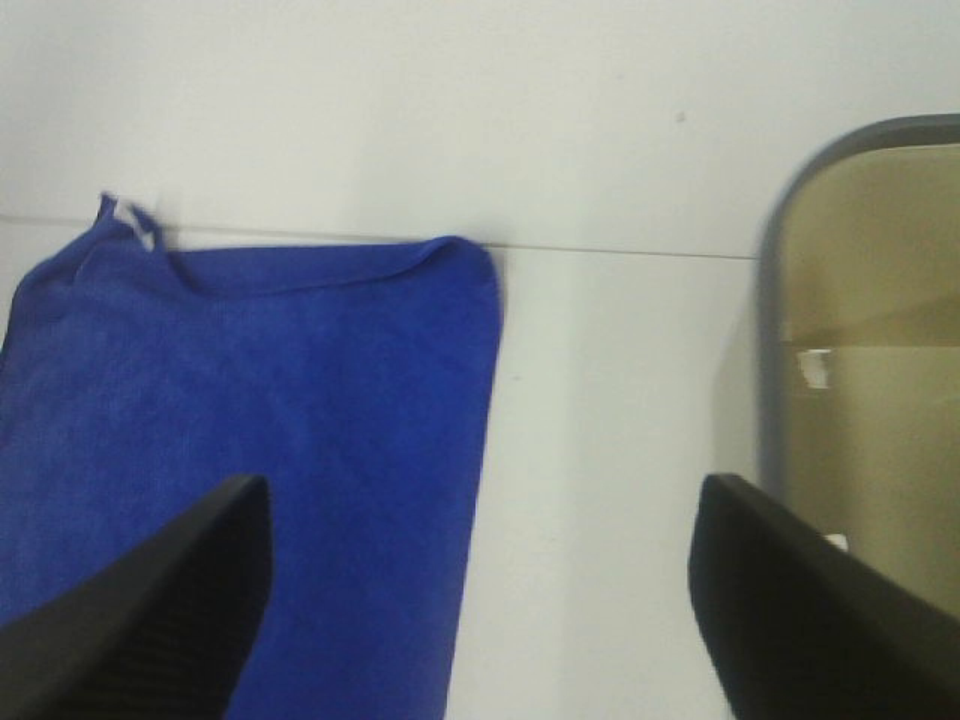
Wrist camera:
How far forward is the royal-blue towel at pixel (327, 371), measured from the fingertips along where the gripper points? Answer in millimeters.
332 mm

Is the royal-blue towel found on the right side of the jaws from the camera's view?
No

